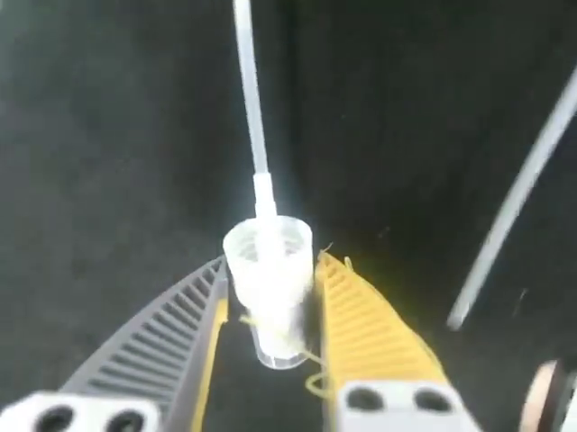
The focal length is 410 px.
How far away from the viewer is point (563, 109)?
0.434 feet

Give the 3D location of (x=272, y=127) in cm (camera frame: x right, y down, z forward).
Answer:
(-0.5, -3.0, 13.6)

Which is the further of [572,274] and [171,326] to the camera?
[572,274]

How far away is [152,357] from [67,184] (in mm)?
83

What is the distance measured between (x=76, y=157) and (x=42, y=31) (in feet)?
0.131

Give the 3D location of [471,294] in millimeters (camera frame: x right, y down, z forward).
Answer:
(70, 29, 156)

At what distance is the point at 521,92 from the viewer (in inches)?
5.13

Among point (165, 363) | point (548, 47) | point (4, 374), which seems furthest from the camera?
point (4, 374)

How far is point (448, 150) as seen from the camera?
0.452 ft

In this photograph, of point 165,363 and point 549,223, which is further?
point 549,223

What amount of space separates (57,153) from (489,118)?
0.476 ft

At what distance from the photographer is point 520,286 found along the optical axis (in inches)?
6.11

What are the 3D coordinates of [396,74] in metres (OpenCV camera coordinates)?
(0.034, -0.046, 0.130)

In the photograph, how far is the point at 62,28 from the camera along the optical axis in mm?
126

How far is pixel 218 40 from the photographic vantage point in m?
0.127

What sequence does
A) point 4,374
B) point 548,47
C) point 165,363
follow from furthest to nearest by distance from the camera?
point 4,374 → point 548,47 → point 165,363

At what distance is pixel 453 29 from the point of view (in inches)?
4.91

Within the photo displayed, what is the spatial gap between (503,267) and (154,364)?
0.417 feet

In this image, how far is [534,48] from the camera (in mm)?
126

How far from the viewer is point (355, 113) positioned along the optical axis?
13.4cm

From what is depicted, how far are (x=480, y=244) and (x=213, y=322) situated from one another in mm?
101

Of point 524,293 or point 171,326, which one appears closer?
point 171,326

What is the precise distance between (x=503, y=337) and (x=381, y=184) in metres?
0.082
